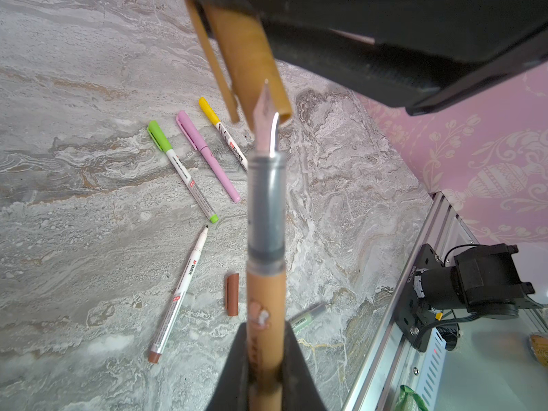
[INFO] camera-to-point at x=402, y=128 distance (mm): 619
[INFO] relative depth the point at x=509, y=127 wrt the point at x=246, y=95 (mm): 440
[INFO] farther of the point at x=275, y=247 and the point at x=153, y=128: point at x=153, y=128
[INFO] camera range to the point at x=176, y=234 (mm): 259
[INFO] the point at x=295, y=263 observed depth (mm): 325
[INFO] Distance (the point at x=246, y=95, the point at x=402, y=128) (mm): 677
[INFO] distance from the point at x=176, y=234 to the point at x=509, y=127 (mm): 681
